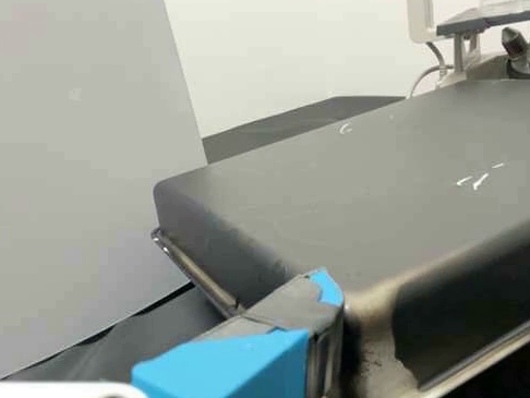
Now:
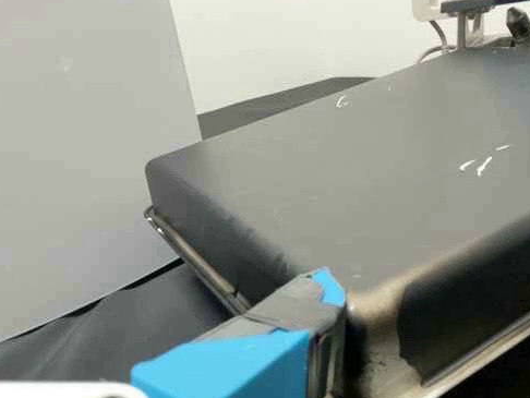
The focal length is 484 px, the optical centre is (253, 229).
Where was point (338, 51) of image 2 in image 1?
[339, 73]
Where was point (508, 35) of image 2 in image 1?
[504, 53]
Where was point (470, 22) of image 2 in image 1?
[466, 43]
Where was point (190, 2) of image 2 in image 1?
[193, 31]
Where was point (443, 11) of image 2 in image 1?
[439, 34]
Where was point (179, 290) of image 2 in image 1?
[188, 315]
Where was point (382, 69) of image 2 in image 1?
[383, 88]
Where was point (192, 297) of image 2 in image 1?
[201, 321]
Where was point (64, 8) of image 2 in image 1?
[72, 46]
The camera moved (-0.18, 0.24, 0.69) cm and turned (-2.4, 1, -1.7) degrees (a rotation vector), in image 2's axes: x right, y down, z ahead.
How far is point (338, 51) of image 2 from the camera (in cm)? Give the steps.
Same point in image 1: (339, 73)
Lens distortion: small
Corrected for the turn = (339, 73) rotated by (2.4, -1, 1.7) degrees = (336, 53)
Shift in x = 336 - 338 = -2 px, too small to triangulate
Estimated depth ≈ 140.4 cm
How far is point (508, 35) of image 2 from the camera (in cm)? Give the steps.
Same point in image 1: (504, 53)
Lens distortion: too large to triangulate
Estimated depth ≈ 60.8 cm
